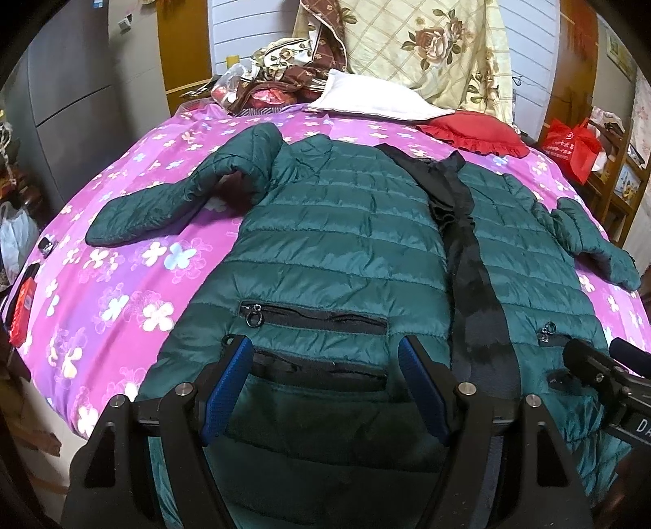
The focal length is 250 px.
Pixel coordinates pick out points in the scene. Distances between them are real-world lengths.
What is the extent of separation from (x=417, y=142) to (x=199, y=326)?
0.60 metres

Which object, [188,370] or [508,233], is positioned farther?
[508,233]

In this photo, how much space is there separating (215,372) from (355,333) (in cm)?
10.7

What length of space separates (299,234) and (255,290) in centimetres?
7.2

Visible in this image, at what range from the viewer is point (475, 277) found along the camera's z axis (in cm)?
20.8

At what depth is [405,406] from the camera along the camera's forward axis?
12.8cm

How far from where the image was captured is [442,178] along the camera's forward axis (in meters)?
0.33

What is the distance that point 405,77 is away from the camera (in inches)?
29.61

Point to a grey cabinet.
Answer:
(61,81)

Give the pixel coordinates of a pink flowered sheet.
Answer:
[102, 293]

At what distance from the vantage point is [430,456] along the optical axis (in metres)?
0.10

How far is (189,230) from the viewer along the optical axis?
280 mm

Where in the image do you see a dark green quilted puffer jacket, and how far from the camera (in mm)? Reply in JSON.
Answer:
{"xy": [346, 244], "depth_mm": 227}

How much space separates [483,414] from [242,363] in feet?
0.32

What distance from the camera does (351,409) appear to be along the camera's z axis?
13.0 cm

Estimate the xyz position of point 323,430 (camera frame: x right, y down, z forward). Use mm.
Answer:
(-1, 88, 120)

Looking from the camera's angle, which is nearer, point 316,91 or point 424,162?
point 424,162

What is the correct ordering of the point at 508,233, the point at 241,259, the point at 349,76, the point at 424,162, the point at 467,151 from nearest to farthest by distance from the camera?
the point at 241,259, the point at 508,233, the point at 424,162, the point at 467,151, the point at 349,76

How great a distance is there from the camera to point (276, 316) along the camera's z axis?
0.603 ft

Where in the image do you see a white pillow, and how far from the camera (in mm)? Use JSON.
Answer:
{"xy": [374, 102], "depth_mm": 607}

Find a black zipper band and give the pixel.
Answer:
(468, 265)

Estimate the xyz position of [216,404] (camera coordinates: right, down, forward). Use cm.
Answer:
(-3.8, 4.5, 7.1)
